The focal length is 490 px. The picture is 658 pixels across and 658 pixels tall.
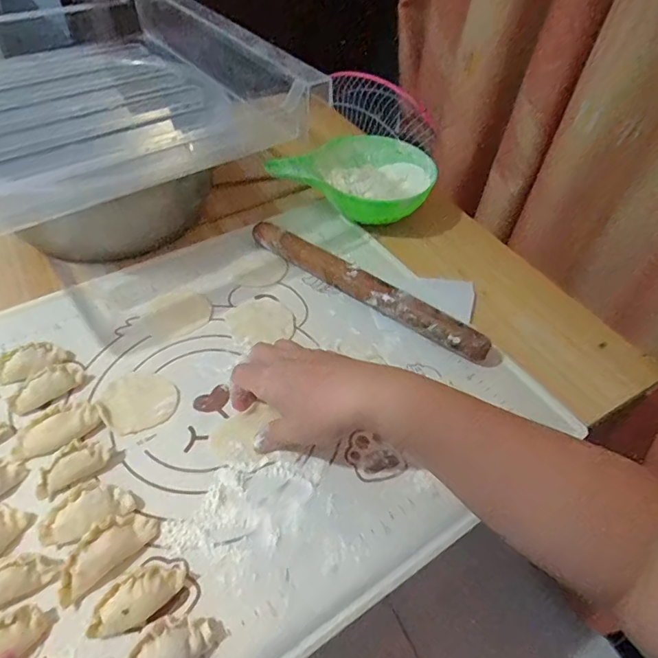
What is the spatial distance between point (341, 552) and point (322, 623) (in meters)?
0.045

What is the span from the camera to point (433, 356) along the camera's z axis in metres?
0.464

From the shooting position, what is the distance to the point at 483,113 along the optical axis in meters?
0.721

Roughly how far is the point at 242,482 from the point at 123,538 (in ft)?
0.288

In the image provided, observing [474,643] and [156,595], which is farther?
[474,643]

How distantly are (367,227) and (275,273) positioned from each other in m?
0.137

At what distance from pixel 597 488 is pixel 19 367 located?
451mm

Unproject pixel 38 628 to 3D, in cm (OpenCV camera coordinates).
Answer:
(-17.8, 18.3, 30.0)

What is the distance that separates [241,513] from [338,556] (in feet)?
0.252

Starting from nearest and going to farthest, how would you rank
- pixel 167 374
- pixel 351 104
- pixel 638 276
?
pixel 167 374 < pixel 638 276 < pixel 351 104

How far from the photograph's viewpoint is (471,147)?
0.781 m

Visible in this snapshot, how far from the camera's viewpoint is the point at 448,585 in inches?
30.01

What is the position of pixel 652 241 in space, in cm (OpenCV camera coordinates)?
(37.4, -10.1, 56.8)

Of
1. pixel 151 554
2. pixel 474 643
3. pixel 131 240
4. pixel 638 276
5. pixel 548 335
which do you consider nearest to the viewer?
pixel 151 554

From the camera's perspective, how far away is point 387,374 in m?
0.341

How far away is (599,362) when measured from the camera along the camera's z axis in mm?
475

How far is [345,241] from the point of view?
22.76 inches

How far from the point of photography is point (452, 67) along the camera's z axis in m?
0.746

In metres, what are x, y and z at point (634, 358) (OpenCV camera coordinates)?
(0.299, 0.029, 0.481)

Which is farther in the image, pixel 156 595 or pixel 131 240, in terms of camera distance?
pixel 131 240

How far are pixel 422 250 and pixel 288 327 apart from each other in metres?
0.196

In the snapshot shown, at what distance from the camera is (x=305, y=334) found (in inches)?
18.76

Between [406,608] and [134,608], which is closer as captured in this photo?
[134,608]
